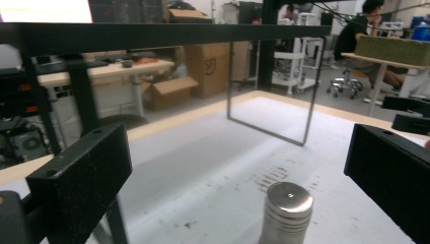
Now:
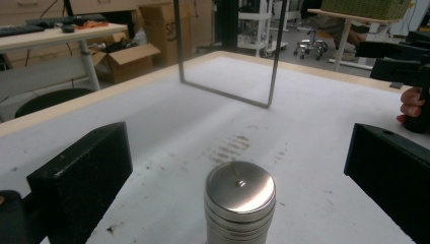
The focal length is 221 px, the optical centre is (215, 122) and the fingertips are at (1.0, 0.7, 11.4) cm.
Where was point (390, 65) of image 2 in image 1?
[408, 120]
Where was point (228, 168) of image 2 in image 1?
[280, 185]
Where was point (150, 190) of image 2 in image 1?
[213, 201]
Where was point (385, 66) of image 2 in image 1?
[403, 120]
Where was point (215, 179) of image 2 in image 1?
[273, 191]
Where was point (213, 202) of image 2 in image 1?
[273, 204]
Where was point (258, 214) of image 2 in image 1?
[302, 214]
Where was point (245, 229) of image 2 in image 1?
[293, 223]
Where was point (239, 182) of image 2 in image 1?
[288, 194]
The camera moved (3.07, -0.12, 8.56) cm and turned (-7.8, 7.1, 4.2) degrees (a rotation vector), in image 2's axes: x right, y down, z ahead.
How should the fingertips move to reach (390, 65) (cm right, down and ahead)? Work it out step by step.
Match in image 1: (408, 120)
Lens distortion: small
With the camera's turn undone = (408, 120) rotated by (7.8, -7.1, -4.2) degrees = (365, 79)
Parallax in x = 365 - 390 = -25 px
Pixels from centre = 365 - 215 = 150 px
Depth = (focal length * move right - pixels from centre * move ahead) / parallax = (221 * 3.07 - 150 * 8.56) / (-25) = (678.47 - 1284) / (-25) = -605.53 / (-25) = 24.2 cm
Right of the camera ≈ 19.5 cm
Down from the camera ≈ -6.3 cm
Offset = (right, down, depth) - fingertips = (19.5, -6.3, 24.2) - (1.0, 0.7, 11.4) = (18.5, -7.0, 12.8) cm
If I closed now, would that point be between the fingertips? no
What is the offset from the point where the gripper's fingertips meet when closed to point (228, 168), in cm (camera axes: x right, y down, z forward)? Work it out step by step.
Match in image 1: (280, 185)
Lens distortion: small
With the camera's turn undone = (280, 185) rotated by (7.8, -7.1, -4.2) degrees = (253, 149)
Parallax in x = 253 - 228 = 25 px
Pixels from centre = 253 - 215 = 38 px
Depth = (focal length * move right - pixels from centre * move ahead) / parallax = (221 * 3.07 - 38 * 8.56) / 25 = (678.47 - 325.28) / 25 = 353.19 / 25 = 14.1 cm
Right of the camera = (x - centre x) * depth / focal length = (228 - 215) * 14.1 / 221 = 0.8 cm
Down from the camera = (y - centre y) * depth / focal length = (168 - 122) * 14.1 / 221 = 2.9 cm
Offset = (right, down, depth) - fingertips = (0.8, 2.9, 14.1) - (1.0, 0.7, 11.4) = (-0.2, 2.2, 2.7) cm
If I closed now, would that point be between the fingertips? no
